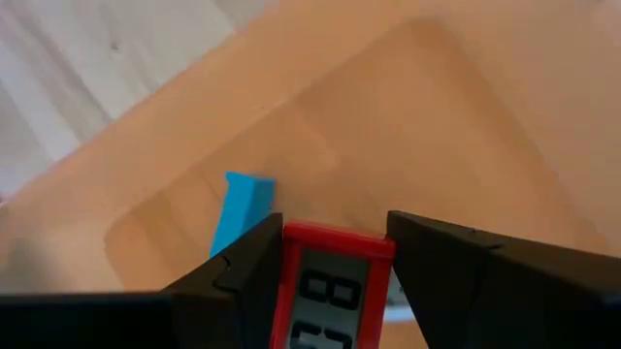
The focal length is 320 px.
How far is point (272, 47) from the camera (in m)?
0.18
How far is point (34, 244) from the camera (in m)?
0.20
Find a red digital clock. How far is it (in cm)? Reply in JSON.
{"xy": [337, 262], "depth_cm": 9.2}
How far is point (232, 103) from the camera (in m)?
0.18
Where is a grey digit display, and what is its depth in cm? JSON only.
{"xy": [331, 285], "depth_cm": 9.2}
